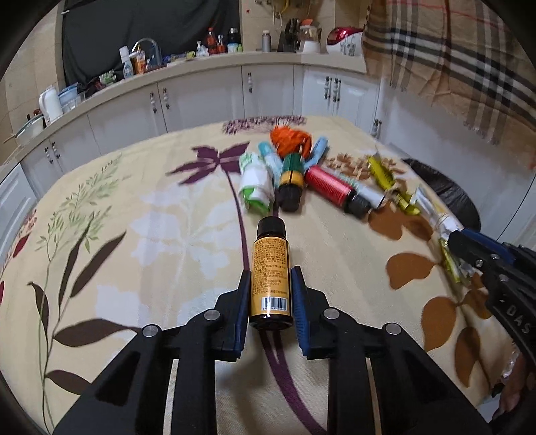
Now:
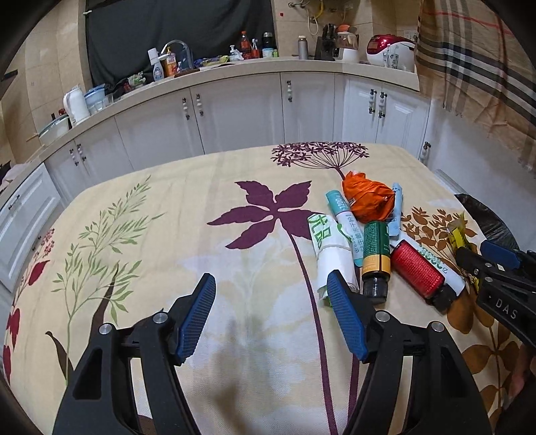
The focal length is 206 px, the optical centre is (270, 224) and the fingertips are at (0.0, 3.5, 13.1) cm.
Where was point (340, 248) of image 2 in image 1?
[257, 168]
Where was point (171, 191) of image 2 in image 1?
[138, 159]
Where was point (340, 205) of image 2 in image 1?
[267, 150]
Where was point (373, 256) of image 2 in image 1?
[285, 173]
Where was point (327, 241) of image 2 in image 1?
[248, 166]
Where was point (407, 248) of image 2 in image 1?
[318, 170]
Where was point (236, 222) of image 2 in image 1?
[187, 170]
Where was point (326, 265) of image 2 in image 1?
[245, 180]
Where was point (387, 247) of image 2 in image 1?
[299, 168]
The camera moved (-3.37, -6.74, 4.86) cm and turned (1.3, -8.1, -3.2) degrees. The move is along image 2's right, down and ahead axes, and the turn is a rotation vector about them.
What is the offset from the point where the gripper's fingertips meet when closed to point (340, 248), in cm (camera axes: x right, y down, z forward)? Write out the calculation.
Match in image 1: (257, 168)
Lens distortion: small
With the camera's turn undone = (257, 168) rotated by (-1.3, 8.1, 3.2) degrees = (289, 173)
Disparity in y = 173 − 248 = -75 px
Pixels from centre = 173 − 224 = -51 px
Depth = (focal length × move down − pixels from centre × move ahead) ÷ disparity = (206 × (-6.74) − (-51) × 4.86) ÷ (-75) = (-1388.44 − (-247.86)) ÷ (-75) = -1140.58 ÷ (-75) = 15.2 cm
Right of the camera ≈ 5.4 cm
Down from the camera ≈ 1.9 cm
Offset = (right, down, depth) − fingertips = (5.4, 1.9, 15.2) − (0.0, 3.5, 13.1) = (5.4, -1.6, 2.1) cm
Is that point where the fingertips would close? no
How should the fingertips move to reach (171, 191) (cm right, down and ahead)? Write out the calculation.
Match in image 1: (138, 159)
Lens distortion: too large to triangulate
Depth ≈ 27.3 cm
Right of the camera ≈ -14.6 cm
Down from the camera ≈ -4.9 cm
Offset = (right, down, depth) − fingertips = (-14.6, -4.9, 27.3) − (0.0, 3.5, 13.1) = (-14.6, -8.4, 14.2) cm
Is that point where the fingertips would close? no
